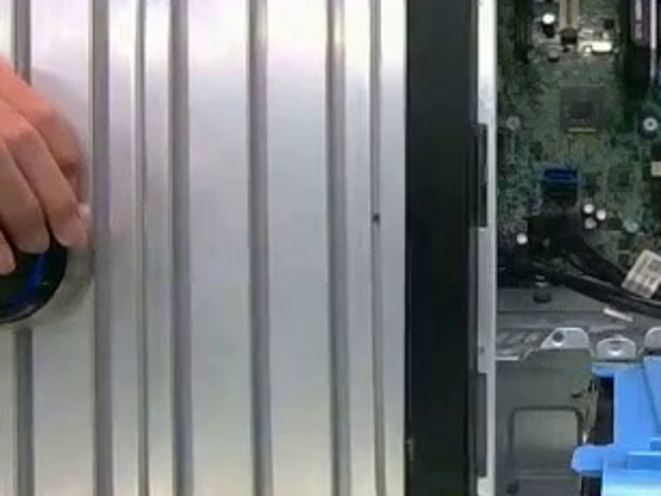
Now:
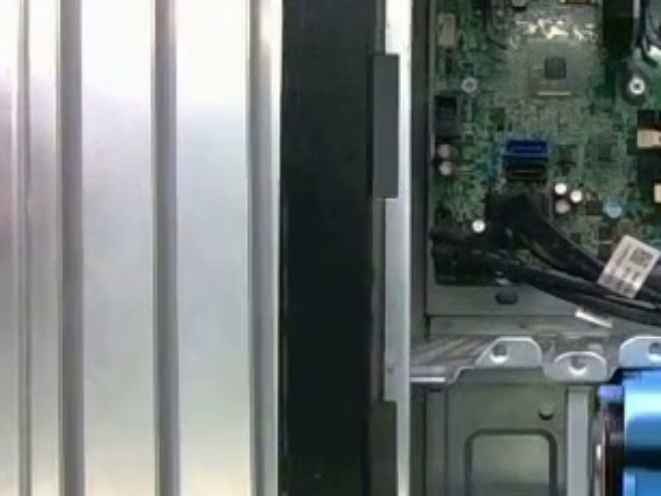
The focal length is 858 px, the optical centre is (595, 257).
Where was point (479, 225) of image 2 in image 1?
[522, 238]
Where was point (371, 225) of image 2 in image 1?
[469, 247]
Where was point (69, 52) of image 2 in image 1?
[178, 93]
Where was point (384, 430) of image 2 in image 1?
[477, 393]
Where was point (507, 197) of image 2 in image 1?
[547, 216]
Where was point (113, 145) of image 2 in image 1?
[214, 171]
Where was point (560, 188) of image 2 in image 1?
[588, 208]
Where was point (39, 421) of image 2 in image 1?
[154, 400]
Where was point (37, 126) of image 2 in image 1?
[151, 154]
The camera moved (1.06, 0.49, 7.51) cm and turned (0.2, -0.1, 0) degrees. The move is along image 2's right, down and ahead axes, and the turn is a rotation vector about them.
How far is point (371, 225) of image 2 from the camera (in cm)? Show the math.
In image 1: (469, 247)
Lens distortion: small
With the camera's turn undone = (469, 247) rotated by (-0.2, 0.1, 0) degrees = (471, 250)
Disparity in x = 471 − 371 = 100 px
Pixels from centre = 471 − 595 = -124 px
Depth = (focal length × move right − pixels from centre × move ahead) / disparity = (858 × 1.06 − (-124) × 7.51) / 100 = (909.48 − (-931.24)) / 100 = 1840.72 / 100 = 18.4 cm
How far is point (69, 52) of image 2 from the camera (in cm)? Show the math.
In image 1: (178, 93)
Lens distortion: too large to triangulate
Estimated depth ≈ 35.9 cm
